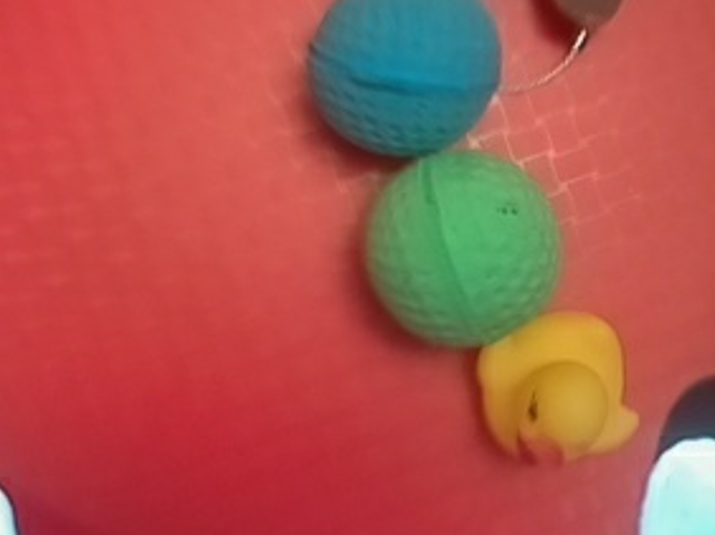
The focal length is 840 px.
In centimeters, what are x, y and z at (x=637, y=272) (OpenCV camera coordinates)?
(6.5, 0.1, 19.9)

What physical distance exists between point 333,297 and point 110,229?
0.177 feet

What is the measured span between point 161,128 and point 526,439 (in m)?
0.105

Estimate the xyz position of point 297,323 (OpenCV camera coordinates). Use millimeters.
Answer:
(-13, 13, 193)

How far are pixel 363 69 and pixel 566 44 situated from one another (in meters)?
0.060

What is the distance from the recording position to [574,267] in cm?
19.8

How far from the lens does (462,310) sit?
17.0 cm

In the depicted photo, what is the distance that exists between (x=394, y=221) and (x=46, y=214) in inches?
3.21

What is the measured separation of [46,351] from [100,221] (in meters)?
0.032

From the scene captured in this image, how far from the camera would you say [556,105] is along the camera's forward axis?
0.648ft

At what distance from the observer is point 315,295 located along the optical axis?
19.4 cm

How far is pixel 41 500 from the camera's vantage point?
0.622ft

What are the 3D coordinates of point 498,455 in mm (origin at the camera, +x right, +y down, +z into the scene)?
(32, 42, 196)

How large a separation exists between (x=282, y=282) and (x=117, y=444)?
0.172ft

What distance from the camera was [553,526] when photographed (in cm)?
19.7

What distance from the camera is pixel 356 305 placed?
0.194 m

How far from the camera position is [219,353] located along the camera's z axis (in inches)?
7.57

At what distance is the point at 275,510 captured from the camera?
19.4 centimetres
